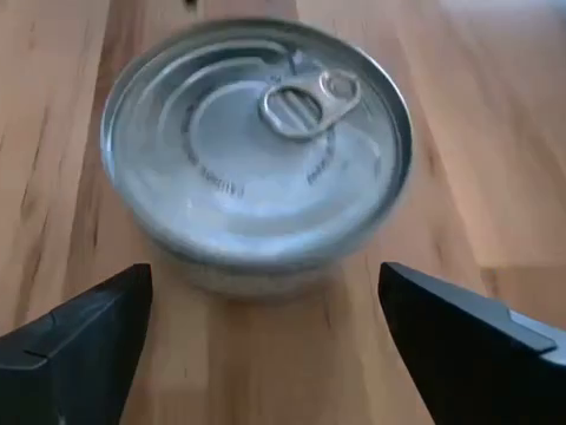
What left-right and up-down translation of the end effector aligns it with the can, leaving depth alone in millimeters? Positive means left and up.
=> (5, 36)
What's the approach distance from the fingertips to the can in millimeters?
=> 13
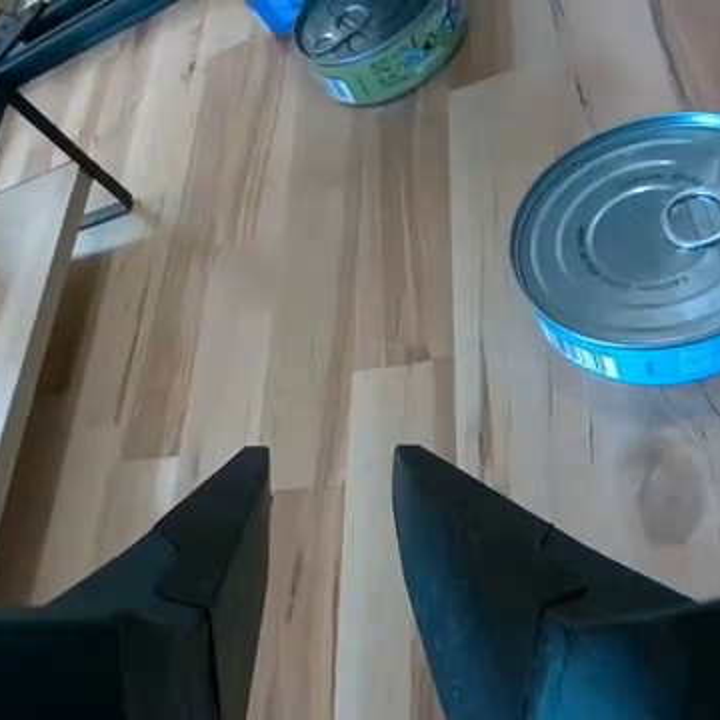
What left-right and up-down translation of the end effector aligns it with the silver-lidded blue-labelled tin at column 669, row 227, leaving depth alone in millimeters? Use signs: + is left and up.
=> (-110, 28)
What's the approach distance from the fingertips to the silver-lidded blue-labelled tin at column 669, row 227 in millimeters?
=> 106
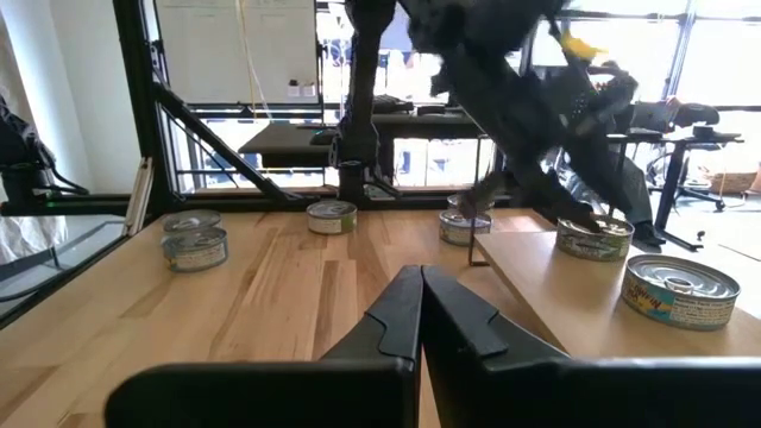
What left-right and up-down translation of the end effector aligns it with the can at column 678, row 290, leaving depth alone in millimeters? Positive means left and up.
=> (-235, -118)
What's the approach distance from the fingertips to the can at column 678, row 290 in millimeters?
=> 186
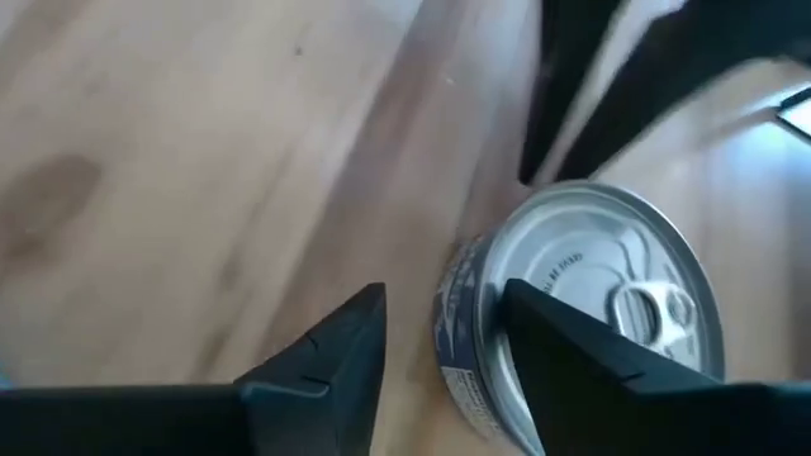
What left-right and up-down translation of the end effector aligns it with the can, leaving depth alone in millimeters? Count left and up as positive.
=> (-37, 13)
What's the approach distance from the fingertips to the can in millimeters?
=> 8
